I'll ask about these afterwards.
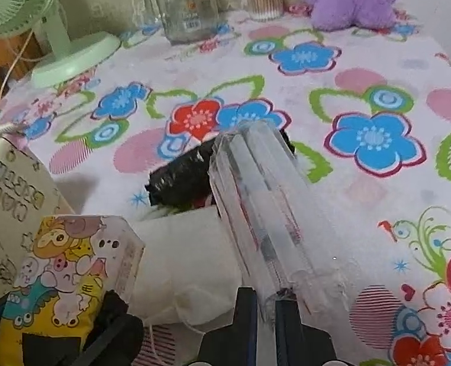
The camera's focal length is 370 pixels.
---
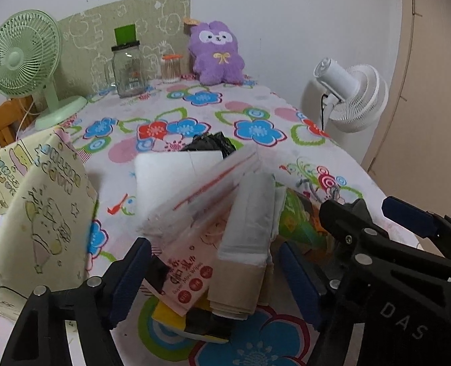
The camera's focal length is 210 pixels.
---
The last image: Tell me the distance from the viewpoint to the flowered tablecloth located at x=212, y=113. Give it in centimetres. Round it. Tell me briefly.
36 cm, roughly.
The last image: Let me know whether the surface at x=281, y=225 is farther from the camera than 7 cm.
Yep.
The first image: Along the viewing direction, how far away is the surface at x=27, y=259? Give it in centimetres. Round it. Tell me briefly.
14 cm from the camera.
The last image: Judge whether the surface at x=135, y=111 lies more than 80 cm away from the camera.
Nope.
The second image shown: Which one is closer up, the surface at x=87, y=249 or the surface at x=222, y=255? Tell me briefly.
The surface at x=222, y=255.
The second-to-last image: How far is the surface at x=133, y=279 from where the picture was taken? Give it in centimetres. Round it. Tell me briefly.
15 cm.
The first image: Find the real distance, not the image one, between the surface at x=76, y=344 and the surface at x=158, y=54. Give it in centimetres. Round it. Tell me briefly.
Approximately 47 cm.
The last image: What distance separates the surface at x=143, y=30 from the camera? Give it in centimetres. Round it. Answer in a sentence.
That's 44 cm.
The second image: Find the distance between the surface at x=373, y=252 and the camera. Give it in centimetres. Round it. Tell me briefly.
7 cm from the camera.
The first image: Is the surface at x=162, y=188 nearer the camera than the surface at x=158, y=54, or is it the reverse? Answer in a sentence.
The nearer one is the surface at x=162, y=188.
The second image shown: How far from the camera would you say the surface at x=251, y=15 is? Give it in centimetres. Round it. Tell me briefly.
Close to 50 cm.
